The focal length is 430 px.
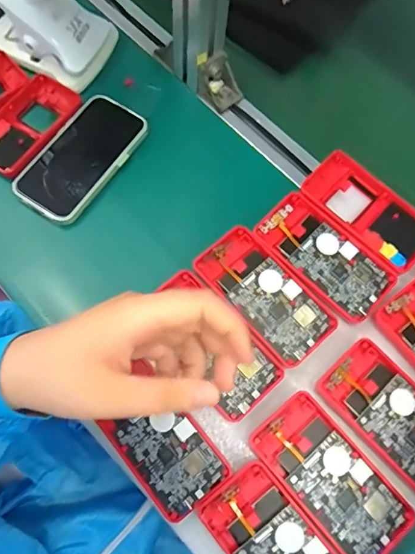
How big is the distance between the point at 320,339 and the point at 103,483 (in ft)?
0.883

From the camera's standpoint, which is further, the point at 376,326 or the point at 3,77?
the point at 3,77

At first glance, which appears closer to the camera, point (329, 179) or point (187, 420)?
point (187, 420)

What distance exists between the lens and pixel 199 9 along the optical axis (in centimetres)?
43.2

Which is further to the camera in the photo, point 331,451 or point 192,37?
point 192,37

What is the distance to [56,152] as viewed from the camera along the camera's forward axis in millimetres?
616

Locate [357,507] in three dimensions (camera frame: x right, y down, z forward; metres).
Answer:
(0.110, 0.169, 0.307)

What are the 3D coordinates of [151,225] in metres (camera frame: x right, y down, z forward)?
(-0.073, -0.065, 0.558)

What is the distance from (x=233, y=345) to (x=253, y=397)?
11.4 cm

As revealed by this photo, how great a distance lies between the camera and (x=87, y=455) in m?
0.461

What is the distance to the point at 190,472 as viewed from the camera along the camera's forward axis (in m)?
0.312

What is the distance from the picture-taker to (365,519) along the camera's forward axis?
0.304m

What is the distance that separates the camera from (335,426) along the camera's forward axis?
12.94 inches

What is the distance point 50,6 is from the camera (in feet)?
1.528

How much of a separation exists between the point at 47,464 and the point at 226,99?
43.9cm

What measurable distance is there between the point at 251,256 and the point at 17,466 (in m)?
0.307

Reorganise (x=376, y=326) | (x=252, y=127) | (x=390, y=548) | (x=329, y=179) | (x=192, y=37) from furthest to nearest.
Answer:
(x=252, y=127)
(x=192, y=37)
(x=329, y=179)
(x=376, y=326)
(x=390, y=548)

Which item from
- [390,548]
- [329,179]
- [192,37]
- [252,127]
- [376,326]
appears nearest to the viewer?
[390,548]

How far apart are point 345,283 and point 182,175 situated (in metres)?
0.259

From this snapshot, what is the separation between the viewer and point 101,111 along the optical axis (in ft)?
1.989

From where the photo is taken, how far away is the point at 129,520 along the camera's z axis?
1.281ft

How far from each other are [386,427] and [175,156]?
36.7 centimetres

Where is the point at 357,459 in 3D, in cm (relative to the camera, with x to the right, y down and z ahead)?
(11.3, 13.8, 31.9)
